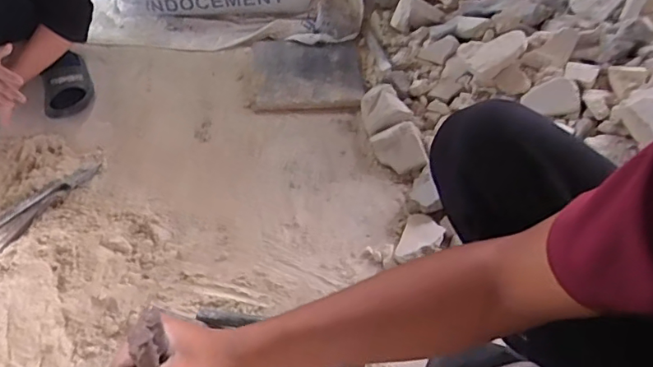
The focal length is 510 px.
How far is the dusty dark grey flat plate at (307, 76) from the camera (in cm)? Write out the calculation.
Endpoints: (250, 76), (363, 76)
True size ≈ 27.0 cm
Size in the image = 363 - 250 = 113 px
Distance = focal length · true size / size in the image = 510 · 27.0 / 113 = 121.9 cm
